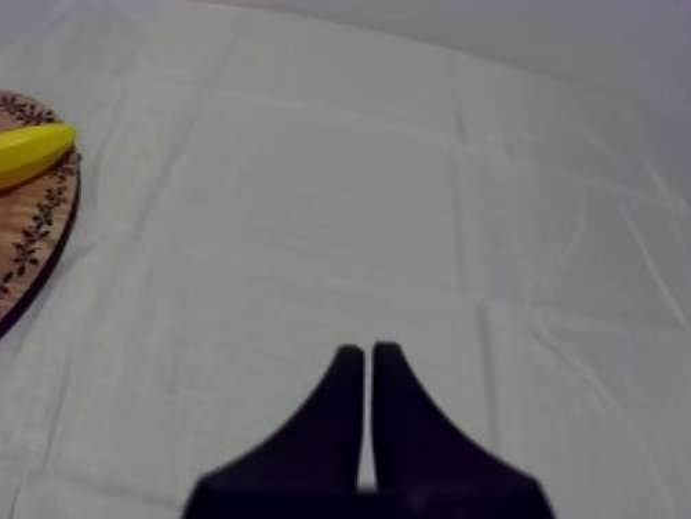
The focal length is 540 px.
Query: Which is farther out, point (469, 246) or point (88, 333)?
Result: point (469, 246)
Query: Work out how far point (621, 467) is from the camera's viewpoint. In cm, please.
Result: 27.8
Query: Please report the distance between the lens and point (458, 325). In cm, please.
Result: 33.6
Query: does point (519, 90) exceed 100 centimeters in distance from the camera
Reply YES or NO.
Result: NO
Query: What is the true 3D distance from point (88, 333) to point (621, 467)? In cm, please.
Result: 32.8
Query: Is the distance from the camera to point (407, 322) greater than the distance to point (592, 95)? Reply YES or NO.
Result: NO
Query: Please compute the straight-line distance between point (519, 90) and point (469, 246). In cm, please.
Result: 27.6
